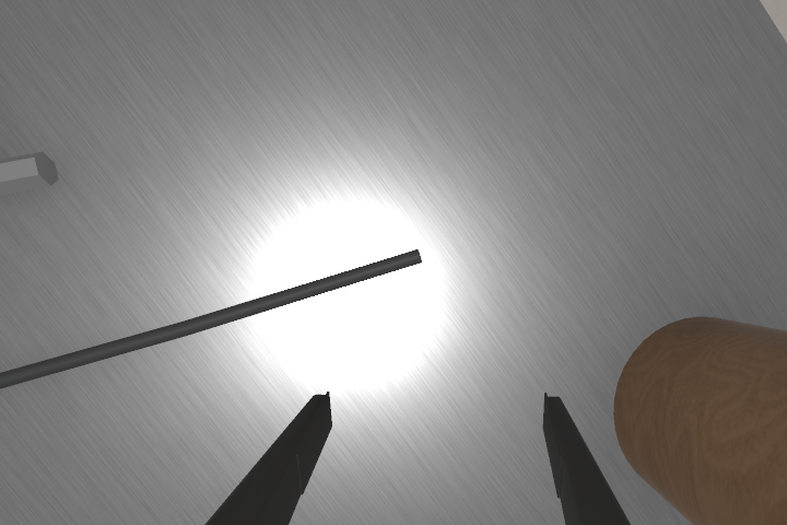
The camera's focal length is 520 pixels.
(1) How much do I need to move up or down, in my own frame, to center the gripper on pixel (x=15, y=222)?
[A] up 5.1 centimetres [B] down 5.1 centimetres
Solution: [A]
(2) If I wanted my jaws lined up with pixel (x=404, y=13), how far would I slide sideways? Report lengths in centimetres.
Solution: left 1.2 centimetres
(3) So if I just push forward from here, do I pass within 1.6 centimetres of pixel (x=357, y=308)?
[A] Yes [B] No
Solution: [B]
(4) How far off are the gripper fingertips from the cylinder near (x=774, y=426)?
[A] 2.4 centimetres [B] 1.2 centimetres [C] 8.4 centimetres [D] 4.4 centimetres
Solution: [C]
(5) What is the projected distance from the fingertips to pixel (x=357, y=308) along the approach direction? Report lengths in centimetres.
Solution: 2.0 centimetres
(6) how far is pixel (x=404, y=13) off the gripper line vertically in the hand cam
[A] up 11.1 centimetres [B] down 11.1 centimetres
Solution: [A]
